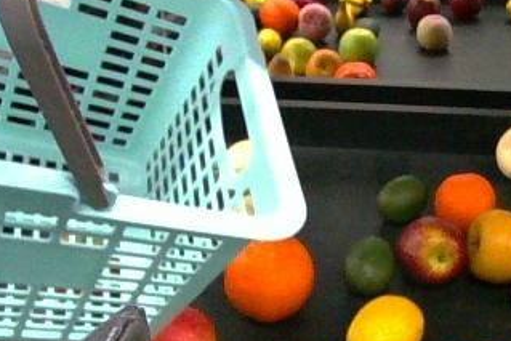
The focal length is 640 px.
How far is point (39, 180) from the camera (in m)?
0.303
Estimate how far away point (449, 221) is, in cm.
77.0
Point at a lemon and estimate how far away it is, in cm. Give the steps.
Pixel: (385, 332)
Opposite edges: (346, 333), (422, 333)
Size in pixels = 422 − 346 = 76 px
Physical size ≈ 7.4 cm
Distance = focal length × physical size / size in pixels = 640 × 7.4 / 76 = 62.3 cm
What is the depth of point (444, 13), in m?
1.634
